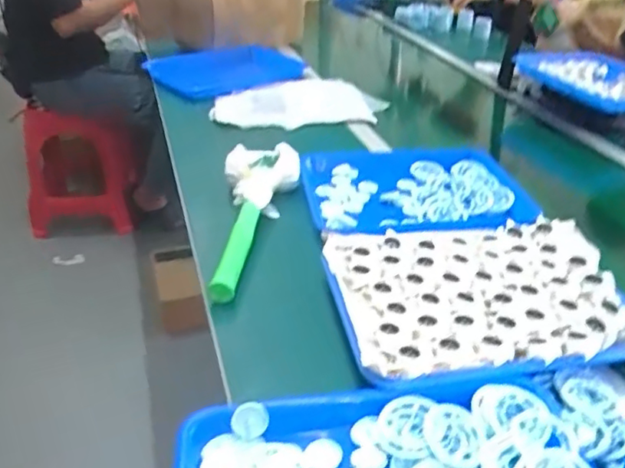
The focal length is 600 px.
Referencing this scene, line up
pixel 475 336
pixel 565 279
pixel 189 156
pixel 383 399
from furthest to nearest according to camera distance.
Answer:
pixel 189 156 > pixel 565 279 > pixel 475 336 > pixel 383 399

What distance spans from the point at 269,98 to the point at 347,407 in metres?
0.968

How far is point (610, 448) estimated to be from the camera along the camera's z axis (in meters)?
0.510

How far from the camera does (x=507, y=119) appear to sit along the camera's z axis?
1494 millimetres

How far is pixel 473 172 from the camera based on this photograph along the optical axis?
0.983m

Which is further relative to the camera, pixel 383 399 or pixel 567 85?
pixel 567 85

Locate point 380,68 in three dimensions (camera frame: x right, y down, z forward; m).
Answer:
(0.303, -0.733, 2.632)

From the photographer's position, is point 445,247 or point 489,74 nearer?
point 445,247

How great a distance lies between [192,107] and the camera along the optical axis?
1359 millimetres

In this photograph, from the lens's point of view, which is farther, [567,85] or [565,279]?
[567,85]

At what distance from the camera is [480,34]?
2040mm

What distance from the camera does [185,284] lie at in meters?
1.741

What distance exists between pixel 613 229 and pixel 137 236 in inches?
66.40

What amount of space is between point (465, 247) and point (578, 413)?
0.852 feet

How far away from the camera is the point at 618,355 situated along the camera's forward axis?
602mm

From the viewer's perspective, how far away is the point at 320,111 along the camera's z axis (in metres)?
1.358

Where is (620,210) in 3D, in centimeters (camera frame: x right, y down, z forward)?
(88.8, -6.8, 166.1)

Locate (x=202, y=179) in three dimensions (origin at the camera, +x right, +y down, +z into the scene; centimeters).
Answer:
(-25.5, -12.8, 142.5)

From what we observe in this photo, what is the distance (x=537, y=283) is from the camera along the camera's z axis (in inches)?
27.18

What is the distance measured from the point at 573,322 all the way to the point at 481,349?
0.393ft

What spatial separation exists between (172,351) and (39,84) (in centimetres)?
107.9

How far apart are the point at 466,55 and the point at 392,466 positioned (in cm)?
183.9

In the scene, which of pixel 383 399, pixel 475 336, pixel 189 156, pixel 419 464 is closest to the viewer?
pixel 419 464
